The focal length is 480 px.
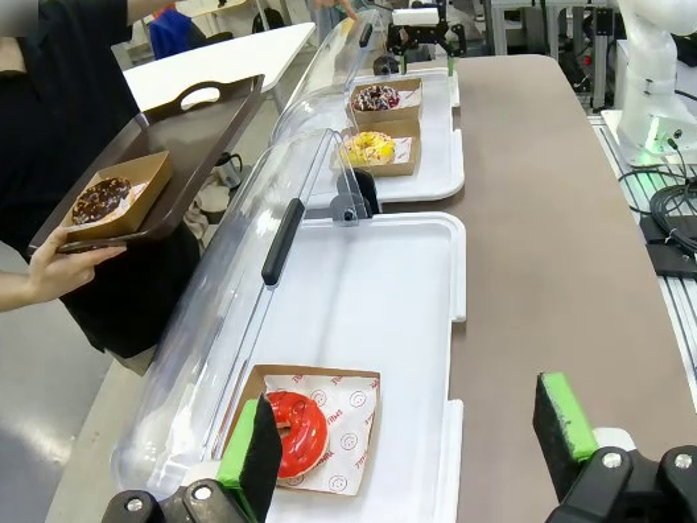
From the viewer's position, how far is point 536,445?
412mm

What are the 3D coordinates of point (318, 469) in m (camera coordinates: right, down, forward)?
(-0.027, 0.189, 0.407)

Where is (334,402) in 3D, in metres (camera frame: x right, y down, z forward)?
(-0.014, 0.139, 0.459)

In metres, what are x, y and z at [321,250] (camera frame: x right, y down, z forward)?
(-0.035, -0.014, 0.616)

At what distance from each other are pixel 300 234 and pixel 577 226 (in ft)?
1.262

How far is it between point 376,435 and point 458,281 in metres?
0.214

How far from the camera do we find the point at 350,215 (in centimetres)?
64.8

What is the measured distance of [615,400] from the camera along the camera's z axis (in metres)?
0.431

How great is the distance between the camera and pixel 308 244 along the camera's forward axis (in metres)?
0.626

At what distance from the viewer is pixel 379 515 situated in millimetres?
378

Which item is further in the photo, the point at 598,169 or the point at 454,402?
the point at 598,169

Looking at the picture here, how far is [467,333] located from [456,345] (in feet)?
0.070

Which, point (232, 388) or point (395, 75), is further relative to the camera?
point (395, 75)

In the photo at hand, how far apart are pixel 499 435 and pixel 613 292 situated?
244 millimetres

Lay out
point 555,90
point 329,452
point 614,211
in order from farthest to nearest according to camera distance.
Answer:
1. point 555,90
2. point 614,211
3. point 329,452

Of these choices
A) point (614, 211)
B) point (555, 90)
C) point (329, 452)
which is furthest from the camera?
point (555, 90)

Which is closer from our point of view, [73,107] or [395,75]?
[73,107]

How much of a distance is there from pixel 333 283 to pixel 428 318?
0.406ft

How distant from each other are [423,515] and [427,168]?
0.519 meters

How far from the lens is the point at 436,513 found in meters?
0.374

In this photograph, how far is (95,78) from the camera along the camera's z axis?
1.939ft

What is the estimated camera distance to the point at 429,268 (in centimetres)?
58.1

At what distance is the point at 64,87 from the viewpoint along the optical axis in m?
0.536
